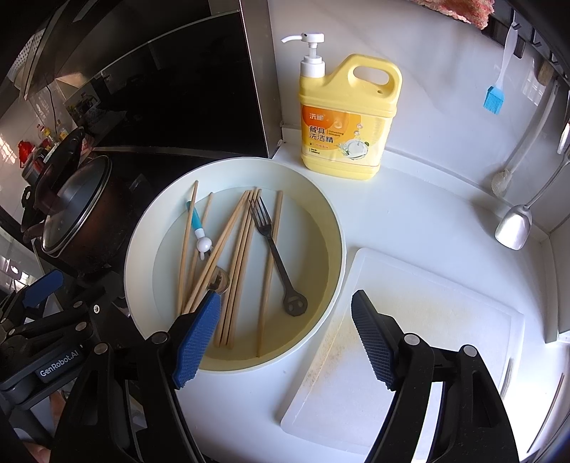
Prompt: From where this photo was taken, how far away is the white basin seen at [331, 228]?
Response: 0.260 m

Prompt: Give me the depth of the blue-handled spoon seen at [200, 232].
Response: 0.295 m

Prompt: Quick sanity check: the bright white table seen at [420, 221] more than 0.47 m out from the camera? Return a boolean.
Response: false

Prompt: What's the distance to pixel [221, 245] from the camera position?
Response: 0.296 m

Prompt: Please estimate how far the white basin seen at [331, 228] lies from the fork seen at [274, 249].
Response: 0.080 m

